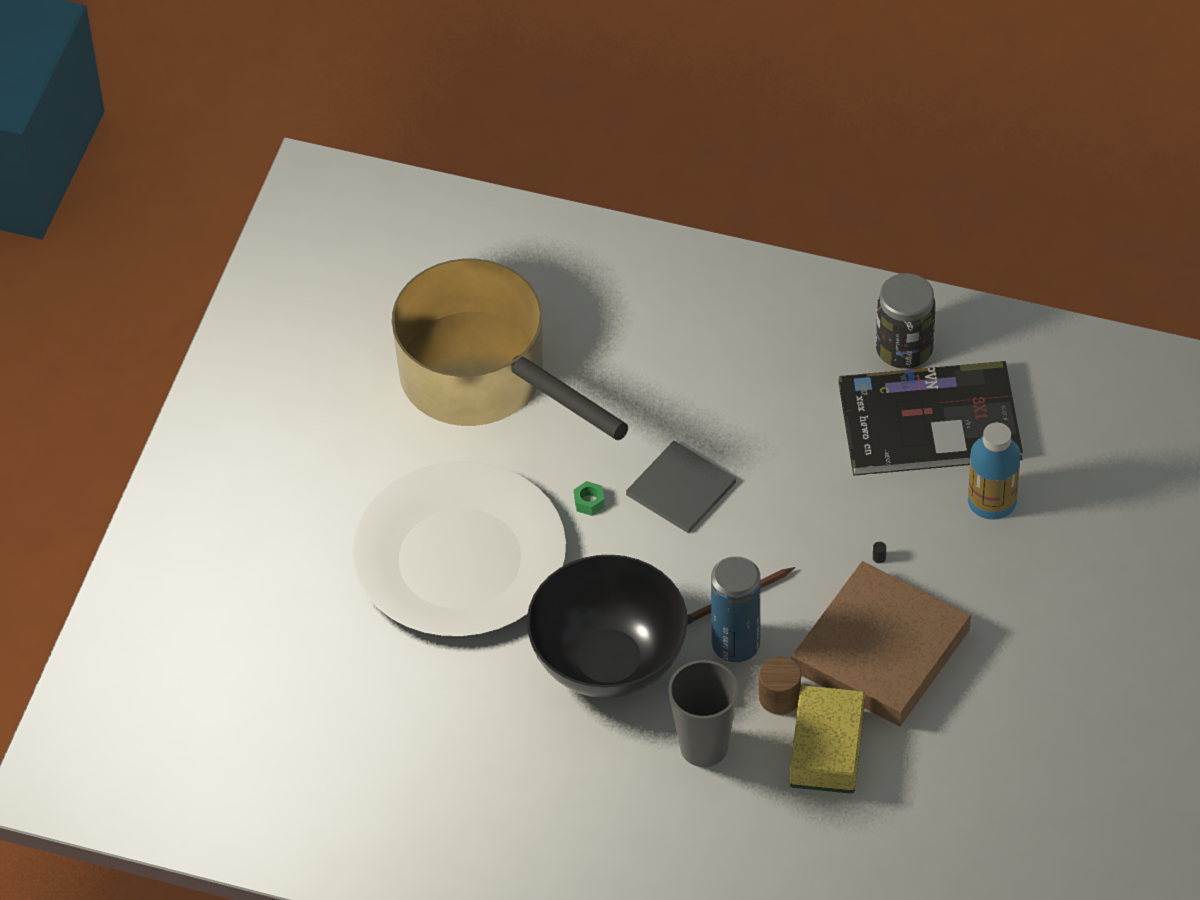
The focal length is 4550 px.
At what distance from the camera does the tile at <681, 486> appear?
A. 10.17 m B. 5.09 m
B. 5.09 m

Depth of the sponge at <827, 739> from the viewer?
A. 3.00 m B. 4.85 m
B. 4.85 m

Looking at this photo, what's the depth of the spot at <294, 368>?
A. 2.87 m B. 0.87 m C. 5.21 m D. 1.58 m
C. 5.21 m

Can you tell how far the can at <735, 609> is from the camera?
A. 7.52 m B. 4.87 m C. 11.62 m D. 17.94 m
B. 4.87 m

